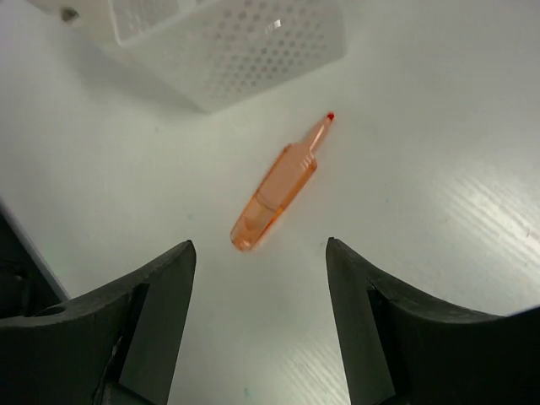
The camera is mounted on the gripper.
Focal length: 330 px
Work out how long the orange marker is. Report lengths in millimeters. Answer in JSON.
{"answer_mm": 123}

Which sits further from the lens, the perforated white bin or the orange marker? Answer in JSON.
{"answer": "orange marker"}

